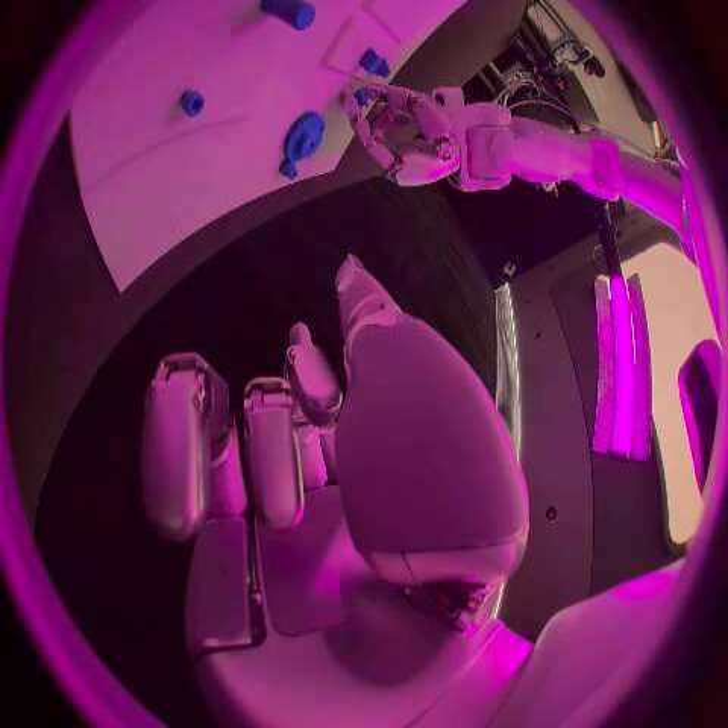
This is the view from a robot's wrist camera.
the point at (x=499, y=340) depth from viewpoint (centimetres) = 226.0
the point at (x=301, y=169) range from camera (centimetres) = 26.1
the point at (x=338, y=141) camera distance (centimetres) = 27.1
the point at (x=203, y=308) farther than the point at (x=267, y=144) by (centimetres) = 7.9
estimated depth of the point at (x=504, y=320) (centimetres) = 232.0
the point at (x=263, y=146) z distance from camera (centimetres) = 16.2
